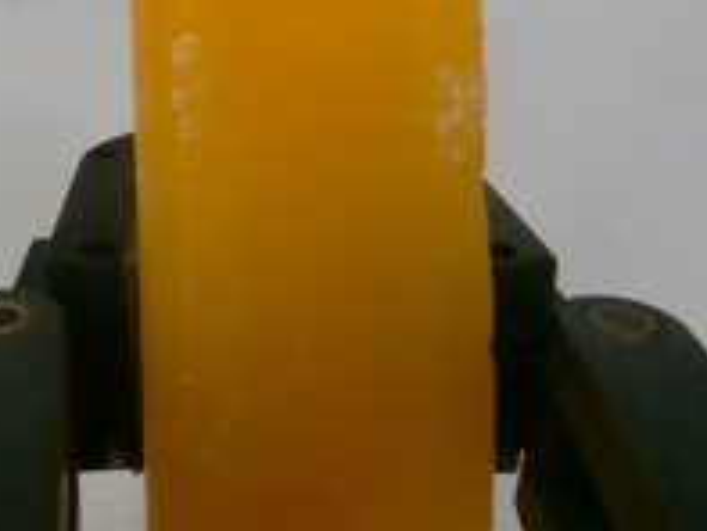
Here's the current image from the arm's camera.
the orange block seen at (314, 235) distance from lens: 7.3 cm.
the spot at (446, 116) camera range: 7.5 cm.
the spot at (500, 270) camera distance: 8.5 cm.
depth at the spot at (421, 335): 7.6 cm.
